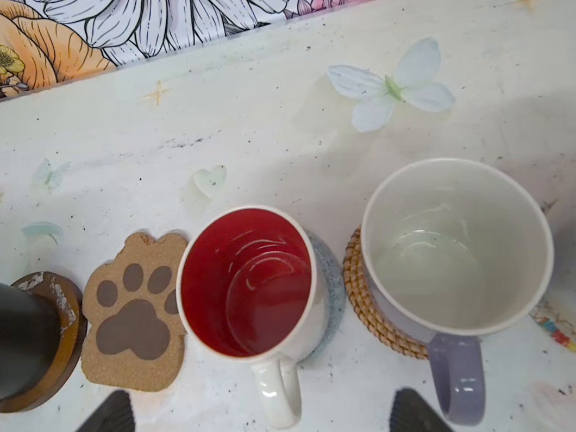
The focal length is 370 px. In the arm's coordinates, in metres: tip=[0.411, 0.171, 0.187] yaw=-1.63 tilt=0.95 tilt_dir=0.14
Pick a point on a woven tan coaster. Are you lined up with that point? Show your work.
Woven tan coaster: pixel (356, 302)
Where the gripper would land if lowered vertically: (334, 397)
Error right in the picture: about 0.022 m
Error up in the picture: about 0.057 m
Picture right, in the arm's axes = (cos(yaw), sin(yaw)) = (cos(-1.63), sin(-1.63)) = (-0.059, -0.998)
Picture up, in the arm's axes = (-sin(yaw), cos(yaw)) = (0.998, -0.059)
Move = error right * picture right + error up * picture up = 0.022 * (-0.059, -0.998) + 0.057 * (0.998, -0.059) = (0.056, -0.025) m
New position = tip + move = (0.411, 0.171) + (0.056, -0.025) = (0.467, 0.146) m
Distance to move = sqrt(0.056^2 + (-0.025)^2) = 0.061 m
Lined up (within 0.02 m)? 0.061 >= 0.02, so no
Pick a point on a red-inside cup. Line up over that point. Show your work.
Red-inside cup: pixel (246, 279)
Where the gripper would land if lowered vertically: (334, 397)
Error right in the picture: about -0.060 m
Error up in the picture: about 0.076 m
Picture right, in the arm's axes = (cos(yaw), sin(yaw)) = (cos(-1.63), sin(-1.63)) = (-0.059, -0.998)
Picture up, in the arm's axes = (-sin(yaw), cos(yaw)) = (0.998, -0.059)
Move = error right * picture right + error up * picture up = -0.060 * (-0.059, -0.998) + 0.076 * (0.998, -0.059) = (0.079, 0.055) m
New position = tip + move = (0.411, 0.171) + (0.079, 0.055) = (0.490, 0.226) m
Distance to move = sqrt(0.079^2 + 0.055^2) = 0.096 m
Lined up already (within 0.02 m)? 0.096 >= 0.02, so no
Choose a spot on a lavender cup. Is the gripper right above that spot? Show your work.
Lavender cup: pixel (456, 246)
Where the gripper would land if lowered vertically: (334, 397)
Error right in the picture: about 0.093 m
Error up in the picture: about 0.088 m
Picture right, in the arm's axes = (cos(yaw), sin(yaw)) = (cos(-1.63), sin(-1.63)) = (-0.059, -0.998)
Picture up, in the arm's axes = (-sin(yaw), cos(yaw)) = (0.998, -0.059)
Move = error right * picture right + error up * picture up = 0.093 * (-0.059, -0.998) + 0.088 * (0.998, -0.059) = (0.082, -0.098) m
New position = tip + move = (0.411, 0.171) + (0.082, -0.098) = (0.493, 0.073) m
Distance to move = sqrt(0.082^2 + (-0.098)^2) = 0.128 m
Lined up (within 0.02 m)? 0.128 >= 0.02, so no
